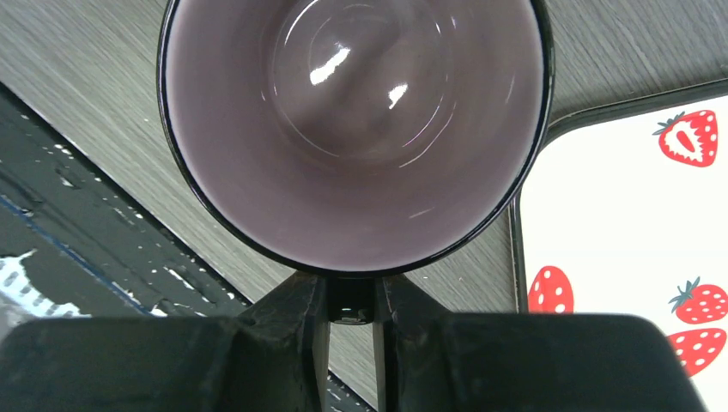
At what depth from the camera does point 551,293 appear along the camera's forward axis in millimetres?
252

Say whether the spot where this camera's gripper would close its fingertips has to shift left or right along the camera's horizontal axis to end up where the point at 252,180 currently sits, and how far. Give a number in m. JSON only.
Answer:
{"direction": "left", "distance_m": 0.029}

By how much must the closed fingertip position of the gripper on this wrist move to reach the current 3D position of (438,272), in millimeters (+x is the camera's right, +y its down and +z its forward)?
(57, 24, 104)

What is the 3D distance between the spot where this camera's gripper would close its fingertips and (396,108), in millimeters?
68

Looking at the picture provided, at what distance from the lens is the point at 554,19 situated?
19.6 centimetres

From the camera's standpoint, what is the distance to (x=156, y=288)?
264 mm

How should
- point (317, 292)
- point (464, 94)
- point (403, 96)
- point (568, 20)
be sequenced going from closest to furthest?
point (317, 292) < point (464, 94) < point (403, 96) < point (568, 20)

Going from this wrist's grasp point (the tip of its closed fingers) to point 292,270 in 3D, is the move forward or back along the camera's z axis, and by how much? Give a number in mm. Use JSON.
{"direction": "forward", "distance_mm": 107}

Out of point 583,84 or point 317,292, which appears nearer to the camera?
point 317,292

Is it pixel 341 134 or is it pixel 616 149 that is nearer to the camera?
pixel 341 134

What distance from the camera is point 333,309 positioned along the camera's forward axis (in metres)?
0.115

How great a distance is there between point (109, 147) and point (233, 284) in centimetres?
11.8

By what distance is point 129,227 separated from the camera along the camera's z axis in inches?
9.76

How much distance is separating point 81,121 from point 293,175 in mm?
175

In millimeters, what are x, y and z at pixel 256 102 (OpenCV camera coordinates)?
(-36, -38, 130)

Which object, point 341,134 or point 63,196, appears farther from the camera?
point 63,196

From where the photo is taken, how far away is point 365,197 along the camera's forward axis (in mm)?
138

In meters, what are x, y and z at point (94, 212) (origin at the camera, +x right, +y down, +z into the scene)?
(-0.176, 0.001, 0.244)

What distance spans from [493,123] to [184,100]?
81 mm

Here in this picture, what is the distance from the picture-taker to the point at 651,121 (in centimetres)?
20.9

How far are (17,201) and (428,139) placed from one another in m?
0.269

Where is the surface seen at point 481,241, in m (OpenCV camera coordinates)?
(0.080, 0.020, 0.244)

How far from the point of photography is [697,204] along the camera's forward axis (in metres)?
0.226

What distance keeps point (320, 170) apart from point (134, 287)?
0.646 ft

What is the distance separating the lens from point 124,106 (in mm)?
220

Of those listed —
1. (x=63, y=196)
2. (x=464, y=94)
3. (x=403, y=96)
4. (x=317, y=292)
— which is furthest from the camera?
(x=63, y=196)

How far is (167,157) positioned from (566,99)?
240mm
